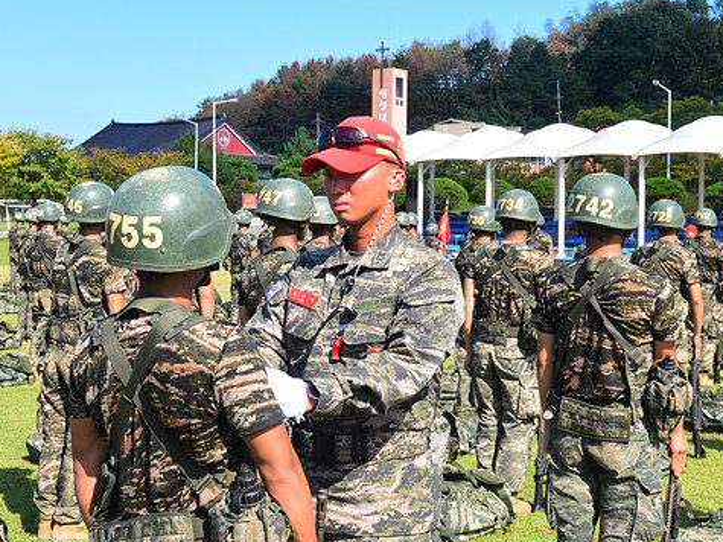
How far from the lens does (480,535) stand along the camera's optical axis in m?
7.79

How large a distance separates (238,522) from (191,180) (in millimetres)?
1146

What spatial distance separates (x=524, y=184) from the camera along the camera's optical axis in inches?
1994

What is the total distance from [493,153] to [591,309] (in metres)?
31.7

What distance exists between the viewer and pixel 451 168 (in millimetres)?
58009

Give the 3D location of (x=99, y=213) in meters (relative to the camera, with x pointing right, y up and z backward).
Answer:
(-2.36, 0.52, -8.67)

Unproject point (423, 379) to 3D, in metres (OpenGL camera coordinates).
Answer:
(0.22, -0.39, -3.44)

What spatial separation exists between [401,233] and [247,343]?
1137 mm

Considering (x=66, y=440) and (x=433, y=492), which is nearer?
(x=433, y=492)

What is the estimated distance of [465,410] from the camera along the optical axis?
11704mm

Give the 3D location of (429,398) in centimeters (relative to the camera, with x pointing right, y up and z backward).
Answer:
(27, -51, -382)

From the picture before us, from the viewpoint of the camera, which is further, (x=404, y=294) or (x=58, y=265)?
(x=58, y=265)

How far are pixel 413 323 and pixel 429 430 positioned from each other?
0.53m

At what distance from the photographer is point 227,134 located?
245ft

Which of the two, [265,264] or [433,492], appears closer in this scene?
[433,492]

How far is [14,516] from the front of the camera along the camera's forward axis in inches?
336

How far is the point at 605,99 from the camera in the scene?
245 feet

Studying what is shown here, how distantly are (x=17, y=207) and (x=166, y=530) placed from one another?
172 feet

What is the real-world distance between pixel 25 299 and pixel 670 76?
64.3 meters

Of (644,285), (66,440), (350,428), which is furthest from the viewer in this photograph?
(66,440)

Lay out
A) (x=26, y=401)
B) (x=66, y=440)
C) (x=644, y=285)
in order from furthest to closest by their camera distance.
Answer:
1. (x=26, y=401)
2. (x=66, y=440)
3. (x=644, y=285)

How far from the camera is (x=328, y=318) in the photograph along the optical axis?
3785 millimetres

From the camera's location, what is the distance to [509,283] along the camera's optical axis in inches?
357
